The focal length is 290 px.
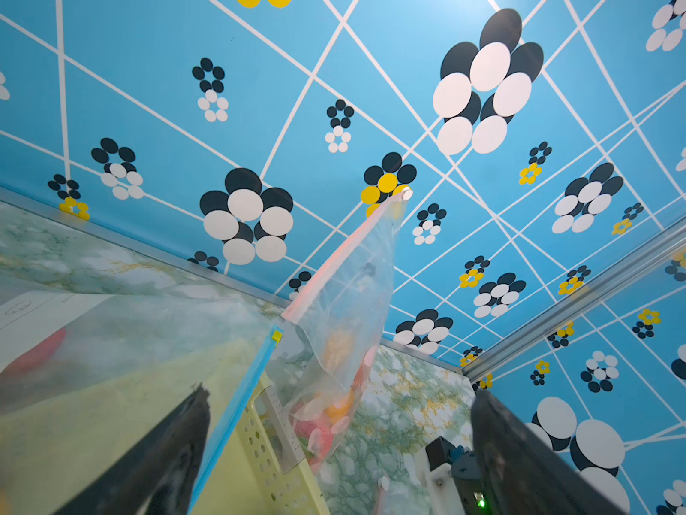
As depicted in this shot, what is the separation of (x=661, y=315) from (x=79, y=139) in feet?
3.439

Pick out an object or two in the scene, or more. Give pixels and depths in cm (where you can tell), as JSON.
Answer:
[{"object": "leaning bag", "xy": [347, 321]}, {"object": "blue-zipper bag", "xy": [88, 356], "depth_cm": 32.7}]

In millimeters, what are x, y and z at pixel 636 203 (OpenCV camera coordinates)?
(569, -99, 571)

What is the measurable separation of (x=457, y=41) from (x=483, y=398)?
0.411 meters

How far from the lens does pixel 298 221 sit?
491mm

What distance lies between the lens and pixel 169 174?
16.14 inches

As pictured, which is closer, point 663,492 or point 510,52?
point 510,52

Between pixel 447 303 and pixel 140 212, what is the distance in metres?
0.635

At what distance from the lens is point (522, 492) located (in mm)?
77

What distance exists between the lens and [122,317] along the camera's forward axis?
37.5 centimetres

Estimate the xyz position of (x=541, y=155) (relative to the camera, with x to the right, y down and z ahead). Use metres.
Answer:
(0.327, -0.159, 0.479)

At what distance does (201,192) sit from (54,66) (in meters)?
0.202

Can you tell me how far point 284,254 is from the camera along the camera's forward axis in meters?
0.530

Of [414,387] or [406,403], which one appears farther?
[414,387]

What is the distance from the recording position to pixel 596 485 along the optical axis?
609 millimetres

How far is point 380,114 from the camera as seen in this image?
0.401 meters

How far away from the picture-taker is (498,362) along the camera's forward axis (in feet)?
2.693

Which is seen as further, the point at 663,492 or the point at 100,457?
the point at 663,492
